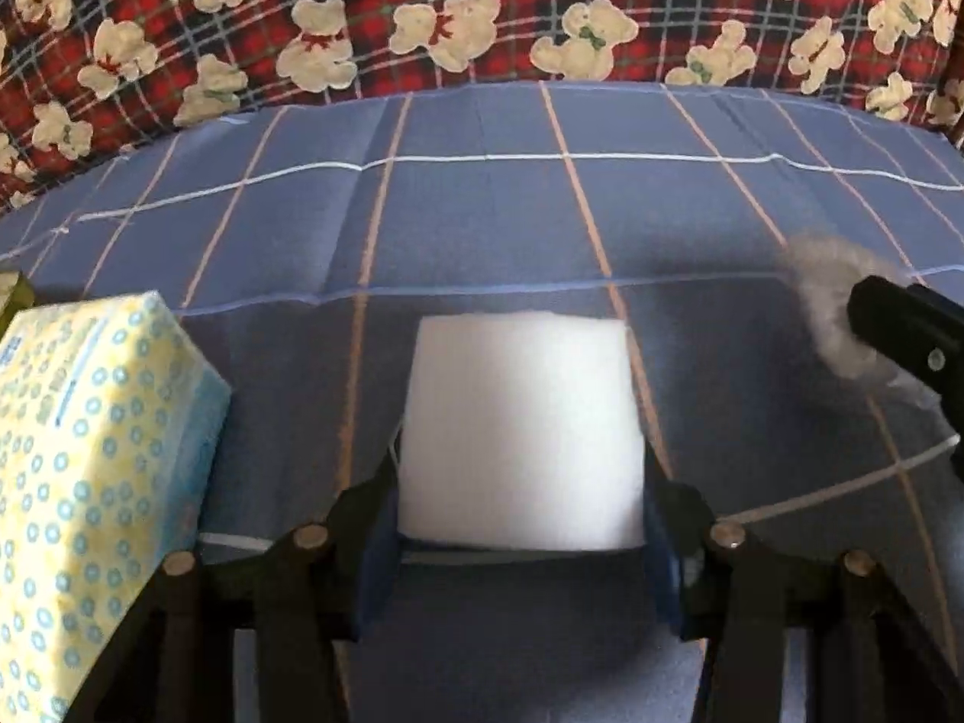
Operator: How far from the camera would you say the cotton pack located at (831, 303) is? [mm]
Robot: 112 mm.
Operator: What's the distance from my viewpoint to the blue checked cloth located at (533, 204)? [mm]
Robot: 200 mm.
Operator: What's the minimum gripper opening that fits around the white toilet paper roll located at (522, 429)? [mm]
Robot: 54 mm.
